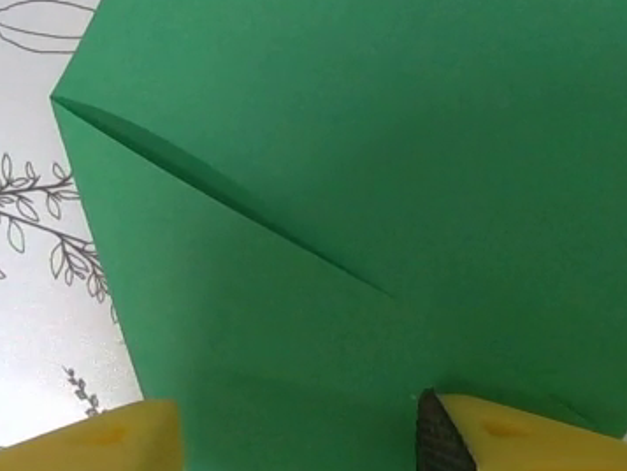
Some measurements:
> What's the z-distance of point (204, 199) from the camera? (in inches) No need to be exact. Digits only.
4
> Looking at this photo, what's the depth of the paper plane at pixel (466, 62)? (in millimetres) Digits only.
88
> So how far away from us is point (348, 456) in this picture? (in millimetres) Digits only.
101
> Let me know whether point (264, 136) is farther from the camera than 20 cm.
no
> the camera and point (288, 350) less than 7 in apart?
yes
